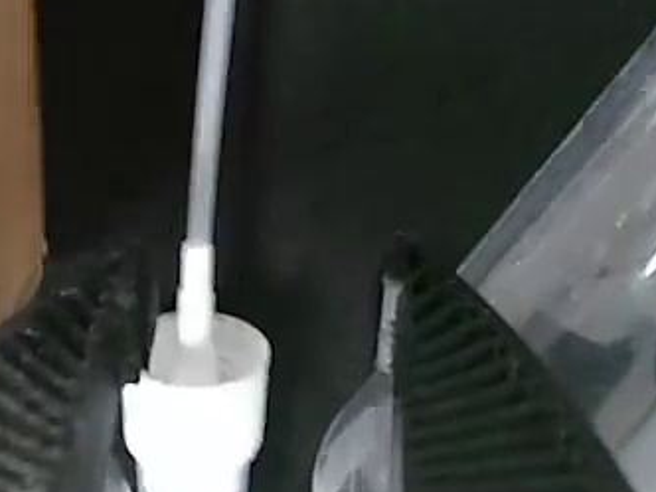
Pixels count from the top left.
Prompt: What is the direct line distance between the point at (473, 358) and the point at (577, 18)? Answer in mm. Just the number.
Response: 57

Prompt: Tell me how far into the scene the point at (577, 18) sits, measured from the camera. Answer in mm. Just the number.
Response: 137

Prompt: Distance of the point at (127, 346) from the lens? Answer in mm. Just the number.
Response: 121

Prompt: Who's closer to the camera, the point at (463, 121) or the point at (473, 358)?
Response: point at (473, 358)

Prompt: How far back from the lens is the point at (127, 34)? Answer in mm. Just the number.
Response: 133

Prompt: Estimate the real-world distance between the point at (127, 346) and the point at (127, 34). Answer in mm. Just the number.
Response: 48

Prompt: Next, the distance between the point at (303, 68) and the point at (463, 121). Answer in mm. Just the number.
Response: 26

